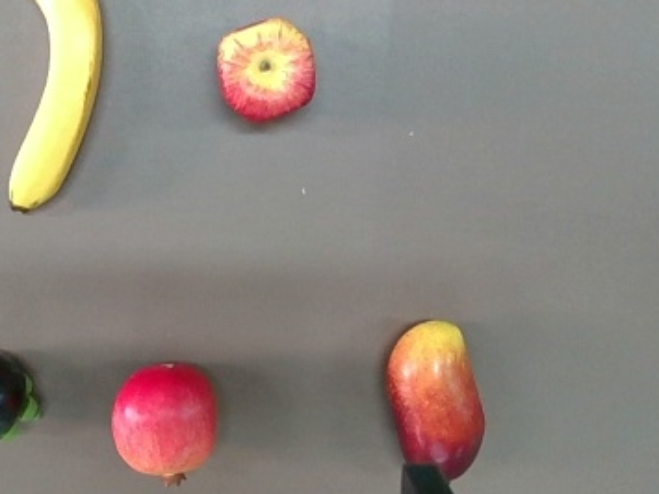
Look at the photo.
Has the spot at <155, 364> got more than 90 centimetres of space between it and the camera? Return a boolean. false
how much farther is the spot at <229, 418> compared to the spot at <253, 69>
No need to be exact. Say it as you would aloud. ten centimetres
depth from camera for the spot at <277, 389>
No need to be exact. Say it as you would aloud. fifty-six centimetres
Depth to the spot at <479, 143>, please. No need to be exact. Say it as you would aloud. fifty-five centimetres
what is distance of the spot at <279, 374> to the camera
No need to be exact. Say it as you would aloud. fifty-six centimetres
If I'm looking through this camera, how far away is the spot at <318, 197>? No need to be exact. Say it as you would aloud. fifty-four centimetres
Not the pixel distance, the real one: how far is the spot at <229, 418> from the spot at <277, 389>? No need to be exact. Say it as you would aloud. four centimetres
